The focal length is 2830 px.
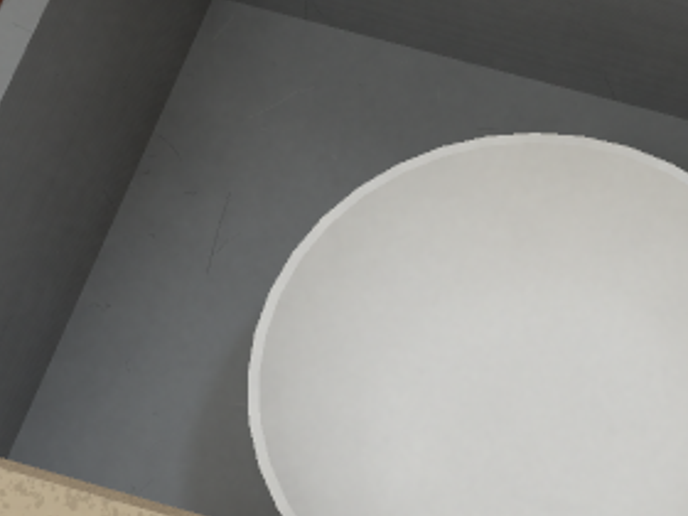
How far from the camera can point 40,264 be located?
784 millimetres

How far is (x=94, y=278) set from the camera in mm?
827

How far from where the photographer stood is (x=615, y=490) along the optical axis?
2.556 ft

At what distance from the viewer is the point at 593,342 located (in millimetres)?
801
